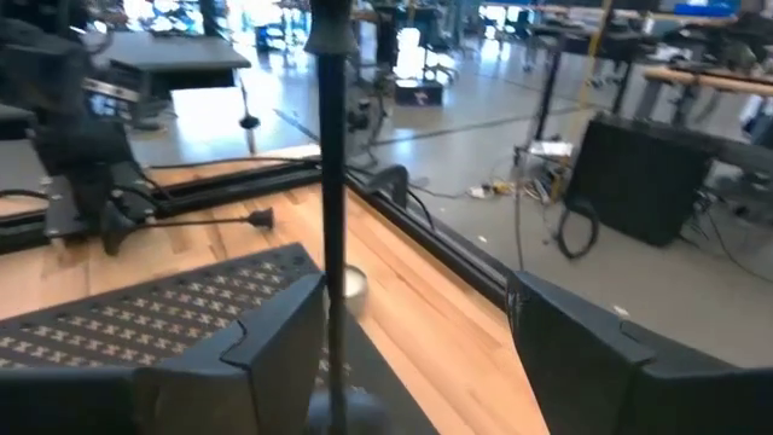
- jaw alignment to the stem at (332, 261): left 0.024 m, up 0.007 m
